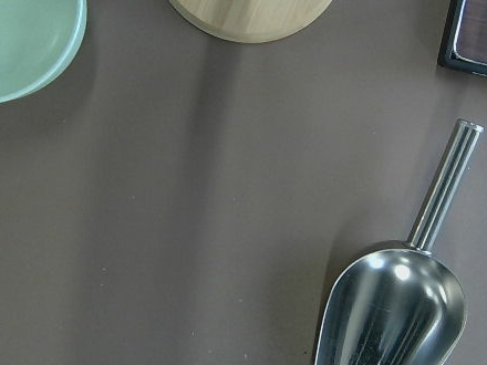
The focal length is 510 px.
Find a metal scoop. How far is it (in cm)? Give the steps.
Pixel: (389, 327)
Opposite edges: (371, 250), (465, 306)
Apparent size = √((465 - 371)² + (306 - 250)²) = 109 px
Physical size ≈ 7.7 cm
Distance from the camera = focal length × physical size / apparent size = 510 × 7.7 / 109 = 36.0 cm
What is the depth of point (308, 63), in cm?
39.4
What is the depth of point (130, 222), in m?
0.39
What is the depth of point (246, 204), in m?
0.39
